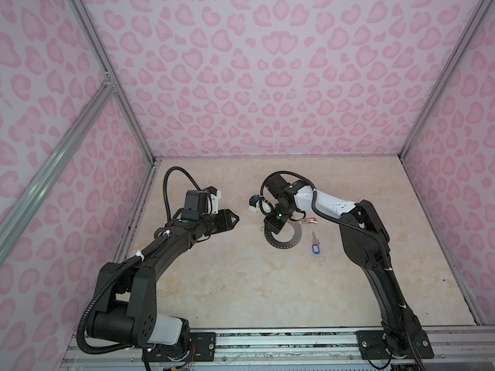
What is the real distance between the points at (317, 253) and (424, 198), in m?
0.569
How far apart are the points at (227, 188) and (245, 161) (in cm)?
16.9
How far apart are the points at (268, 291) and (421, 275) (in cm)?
51.2
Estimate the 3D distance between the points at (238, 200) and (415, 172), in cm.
80.1
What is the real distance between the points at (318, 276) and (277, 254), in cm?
15.4
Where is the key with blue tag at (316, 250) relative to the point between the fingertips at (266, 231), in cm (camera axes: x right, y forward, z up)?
17.5, -5.1, -5.7
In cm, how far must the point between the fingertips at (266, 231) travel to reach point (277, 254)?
9.5
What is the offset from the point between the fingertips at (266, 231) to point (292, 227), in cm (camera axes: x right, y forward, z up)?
10.0, 2.0, 0.8
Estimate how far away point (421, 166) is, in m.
1.142
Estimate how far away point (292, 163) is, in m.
1.203
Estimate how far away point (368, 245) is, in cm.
59.4
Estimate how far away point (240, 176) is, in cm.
115.7
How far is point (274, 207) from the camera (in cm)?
89.3
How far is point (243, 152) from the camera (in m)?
1.243
